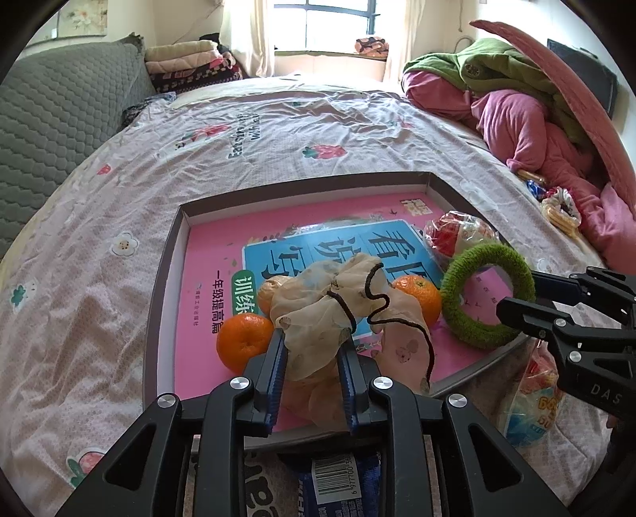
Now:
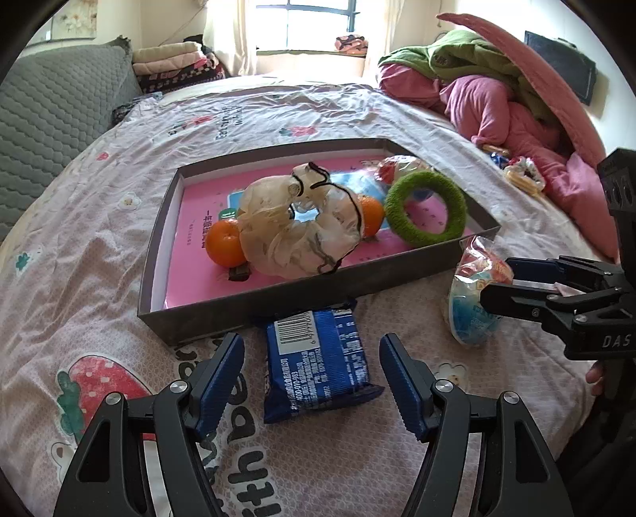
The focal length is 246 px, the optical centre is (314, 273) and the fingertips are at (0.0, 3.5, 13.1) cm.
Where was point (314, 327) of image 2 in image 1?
[356, 479]
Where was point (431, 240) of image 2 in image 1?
[492, 342]
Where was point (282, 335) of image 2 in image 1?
[320, 486]
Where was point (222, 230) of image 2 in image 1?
[239, 338]
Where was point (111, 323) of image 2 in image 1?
[115, 411]
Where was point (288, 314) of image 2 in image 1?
[325, 455]
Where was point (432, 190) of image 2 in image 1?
[497, 265]
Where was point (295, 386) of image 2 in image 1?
out of view
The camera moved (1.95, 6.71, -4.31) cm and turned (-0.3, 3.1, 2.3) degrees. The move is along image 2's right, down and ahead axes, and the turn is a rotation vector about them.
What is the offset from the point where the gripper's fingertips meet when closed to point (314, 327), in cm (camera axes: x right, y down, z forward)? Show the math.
Match in image 1: (356, 479)
Lens distortion: too large to triangulate
Depth by eye ≈ 13.0 cm
Right of the camera = (x - centre x) * depth / focal length = (314 - 314) * 13.0 / 246 = 0.0 cm
Down from the camera = (y - centre y) * depth / focal length = (327 - 273) * 13.0 / 246 = 2.9 cm
From the fingertips = (right, down, depth) - fingertips = (0.0, 2.9, 13.0) - (0.0, 3.5, 13.1) = (0.0, -0.6, -0.1) cm
Between the fingers? yes
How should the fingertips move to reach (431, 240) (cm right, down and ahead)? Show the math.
Match in image 1: (492, 342)
Lens distortion: too large to triangulate
Depth by eye ≈ 18.0 cm
Right of the camera ≈ 9.4 cm
Down from the camera ≈ -2.6 cm
From the fingertips = (right, down, depth) - fingertips = (9.4, -2.6, 18.0) - (0.0, 3.5, 13.1) = (9.4, -6.1, 4.9) cm
Between the fingers? no
